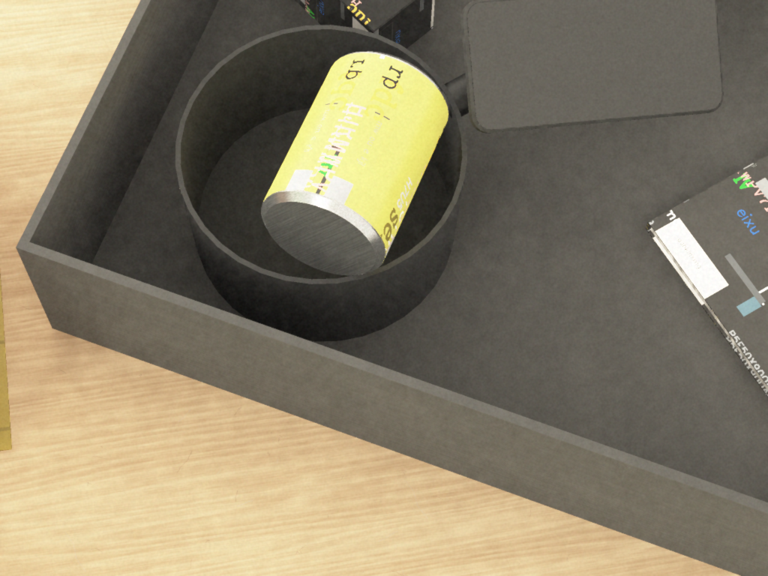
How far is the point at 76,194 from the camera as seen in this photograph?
1.00m

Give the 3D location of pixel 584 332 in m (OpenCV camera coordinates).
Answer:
(0.124, 0.027, 1.059)

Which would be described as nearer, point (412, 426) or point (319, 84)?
point (412, 426)

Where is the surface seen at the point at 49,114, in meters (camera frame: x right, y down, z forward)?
(-0.217, -0.113, 1.119)

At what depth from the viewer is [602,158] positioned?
3.632 ft

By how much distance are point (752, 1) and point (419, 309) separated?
318 mm

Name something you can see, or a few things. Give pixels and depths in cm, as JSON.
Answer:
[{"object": "can", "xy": [355, 163], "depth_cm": 93.0}]

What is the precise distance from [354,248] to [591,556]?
235 mm

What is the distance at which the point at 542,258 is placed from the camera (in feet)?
3.54

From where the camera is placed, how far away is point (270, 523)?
39.87 inches

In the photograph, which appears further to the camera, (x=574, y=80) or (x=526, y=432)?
(x=574, y=80)

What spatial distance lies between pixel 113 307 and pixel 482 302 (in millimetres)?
232

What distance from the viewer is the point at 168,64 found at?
1090mm

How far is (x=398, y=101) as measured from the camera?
0.95 meters

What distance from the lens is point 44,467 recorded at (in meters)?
1.02

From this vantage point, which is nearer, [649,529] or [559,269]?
[649,529]

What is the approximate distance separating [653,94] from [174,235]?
31.0cm

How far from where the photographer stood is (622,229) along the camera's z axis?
108.7 cm
